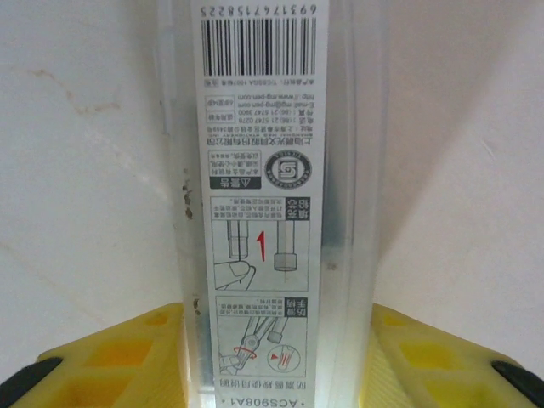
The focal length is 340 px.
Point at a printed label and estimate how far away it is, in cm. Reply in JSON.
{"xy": [261, 50], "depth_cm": 6.3}
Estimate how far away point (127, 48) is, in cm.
8.0
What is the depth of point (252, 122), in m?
0.067
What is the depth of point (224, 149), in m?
0.068
